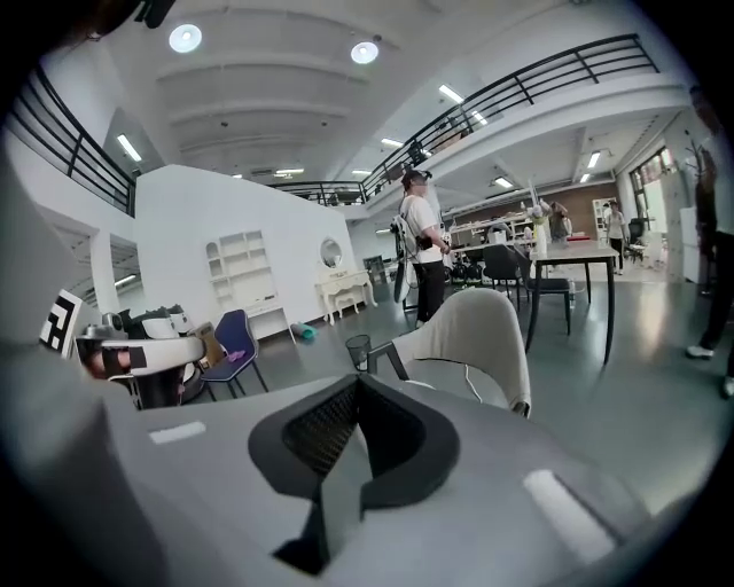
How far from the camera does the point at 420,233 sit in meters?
1.481

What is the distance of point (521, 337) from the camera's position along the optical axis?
0.340 m

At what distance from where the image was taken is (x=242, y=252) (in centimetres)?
241.4

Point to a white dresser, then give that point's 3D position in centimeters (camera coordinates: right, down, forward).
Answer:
(343, 287), at (-36.2, -3.6, 307.2)

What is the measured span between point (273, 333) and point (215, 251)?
166.7 cm

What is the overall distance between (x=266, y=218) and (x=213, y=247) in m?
0.995

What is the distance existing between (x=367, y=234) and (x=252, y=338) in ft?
20.838

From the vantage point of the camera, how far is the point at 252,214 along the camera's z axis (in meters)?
2.505

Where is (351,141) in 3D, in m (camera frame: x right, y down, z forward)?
(-0.455, -5.570, 5.341)

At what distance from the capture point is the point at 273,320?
2769 mm

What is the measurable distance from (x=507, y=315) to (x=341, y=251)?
3278mm

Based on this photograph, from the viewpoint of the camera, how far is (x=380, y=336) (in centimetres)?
212.2

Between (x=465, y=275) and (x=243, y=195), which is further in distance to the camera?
(x=465, y=275)

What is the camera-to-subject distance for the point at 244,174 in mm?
5622

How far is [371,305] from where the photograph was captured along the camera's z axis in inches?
140.96

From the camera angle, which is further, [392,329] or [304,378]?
[392,329]

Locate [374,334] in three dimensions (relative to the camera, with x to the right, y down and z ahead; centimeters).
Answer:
(14.1, 59.1, 221.9)

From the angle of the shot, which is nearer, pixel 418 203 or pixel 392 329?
pixel 418 203
